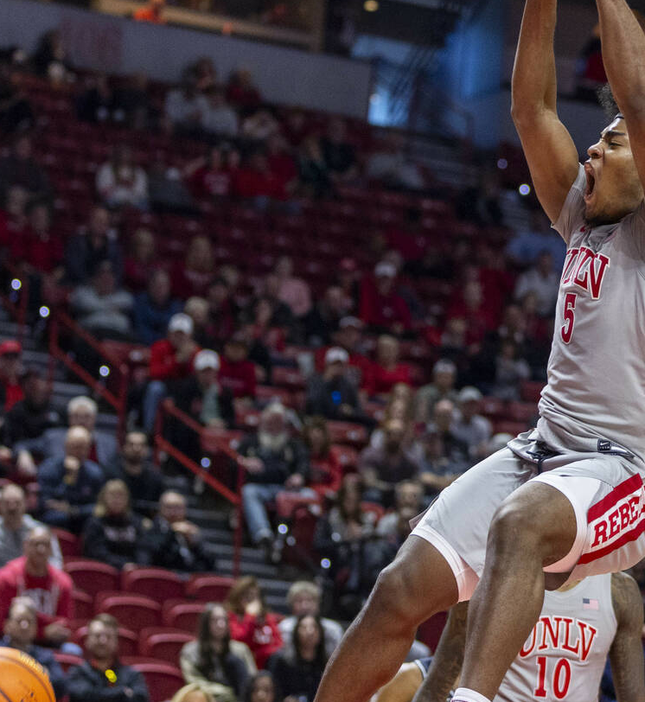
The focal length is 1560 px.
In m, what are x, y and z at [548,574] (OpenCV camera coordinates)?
(0.58, 0.57, 3.96)

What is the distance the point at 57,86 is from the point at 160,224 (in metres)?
2.94

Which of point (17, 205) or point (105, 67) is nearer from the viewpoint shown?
point (17, 205)

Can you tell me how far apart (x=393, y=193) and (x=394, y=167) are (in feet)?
1.71

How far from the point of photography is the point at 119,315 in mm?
14303

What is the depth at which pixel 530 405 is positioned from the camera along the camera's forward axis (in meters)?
15.6

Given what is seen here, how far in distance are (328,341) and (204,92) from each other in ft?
16.1

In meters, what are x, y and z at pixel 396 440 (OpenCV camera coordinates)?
(0.60, 0.73, 12.73)

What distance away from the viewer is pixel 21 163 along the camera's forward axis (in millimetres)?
15138

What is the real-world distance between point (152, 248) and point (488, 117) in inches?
367

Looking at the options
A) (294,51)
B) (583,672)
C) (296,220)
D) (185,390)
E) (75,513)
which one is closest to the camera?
(583,672)

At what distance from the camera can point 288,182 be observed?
18.1m

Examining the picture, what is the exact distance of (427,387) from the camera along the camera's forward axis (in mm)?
14243

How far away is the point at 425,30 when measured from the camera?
26.1 m

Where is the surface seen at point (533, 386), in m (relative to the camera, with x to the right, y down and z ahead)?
(2.16, 0.37, 15.90)

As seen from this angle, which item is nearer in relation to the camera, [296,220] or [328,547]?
[328,547]

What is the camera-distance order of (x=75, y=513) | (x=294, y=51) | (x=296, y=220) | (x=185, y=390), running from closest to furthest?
(x=75, y=513) → (x=185, y=390) → (x=296, y=220) → (x=294, y=51)

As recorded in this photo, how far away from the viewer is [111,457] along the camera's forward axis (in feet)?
39.0

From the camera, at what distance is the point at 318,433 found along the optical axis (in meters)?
12.9

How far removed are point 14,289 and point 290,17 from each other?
36.0ft

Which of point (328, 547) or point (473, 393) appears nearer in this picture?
point (328, 547)

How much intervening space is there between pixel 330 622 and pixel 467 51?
51.0ft

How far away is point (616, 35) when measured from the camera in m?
3.79
